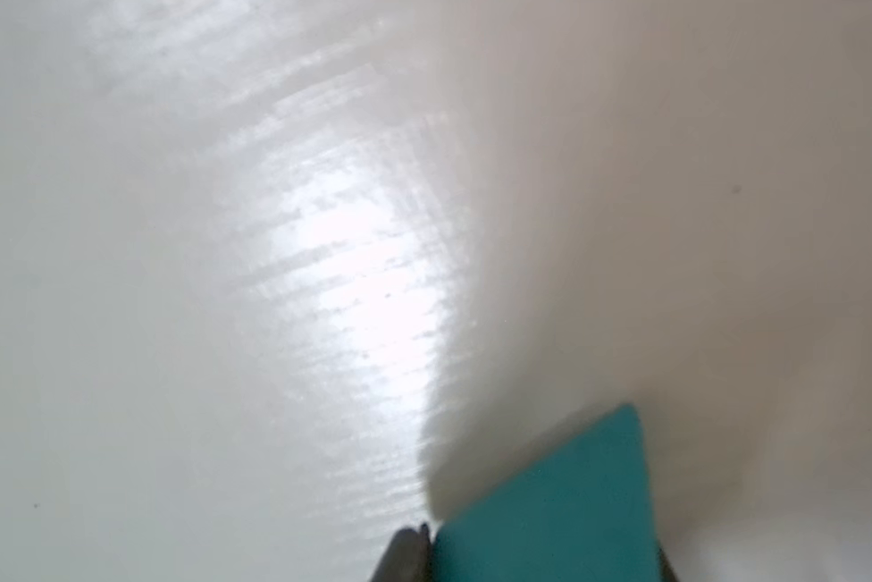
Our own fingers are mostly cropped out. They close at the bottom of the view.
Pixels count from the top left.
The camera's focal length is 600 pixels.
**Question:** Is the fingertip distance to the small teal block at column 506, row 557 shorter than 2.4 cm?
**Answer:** Yep.

